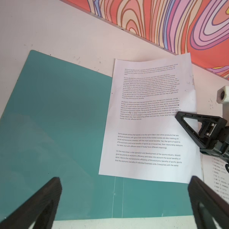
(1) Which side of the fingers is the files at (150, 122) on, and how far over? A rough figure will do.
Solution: Right 0.07 m.
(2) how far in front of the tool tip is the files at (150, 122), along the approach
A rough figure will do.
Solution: 0.21 m.
